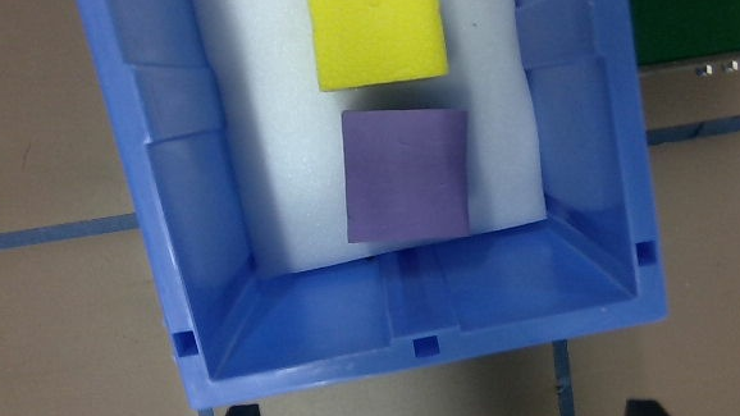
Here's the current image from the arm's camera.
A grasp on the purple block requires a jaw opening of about 0.055 metres.
